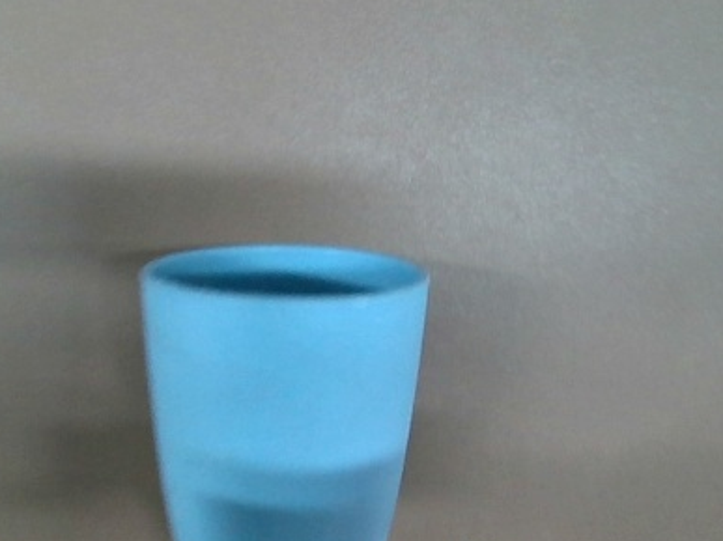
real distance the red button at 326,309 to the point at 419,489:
not in this picture
